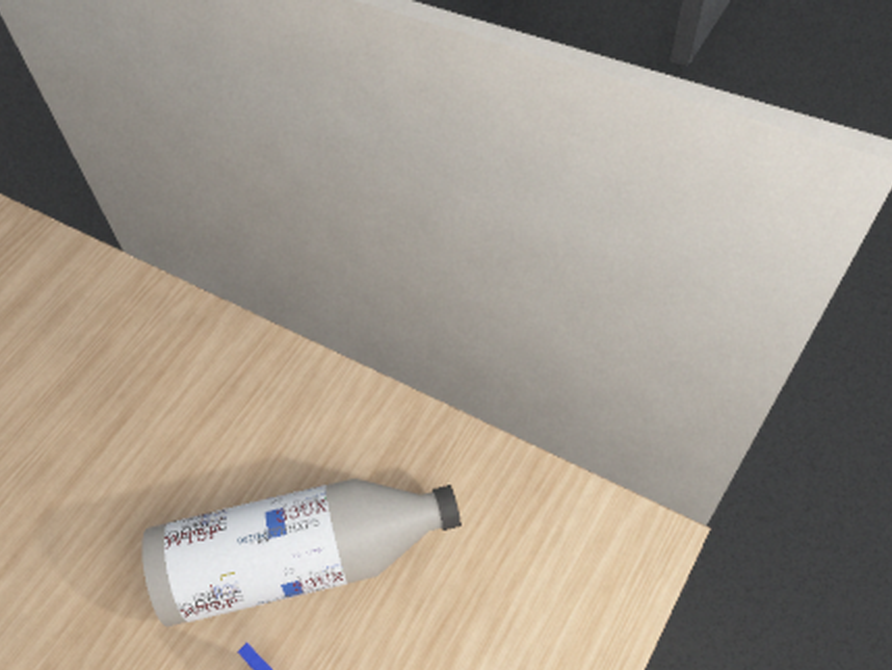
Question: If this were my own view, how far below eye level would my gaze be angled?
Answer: 55 degrees

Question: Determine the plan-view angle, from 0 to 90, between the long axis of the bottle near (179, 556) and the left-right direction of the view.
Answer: 15 degrees

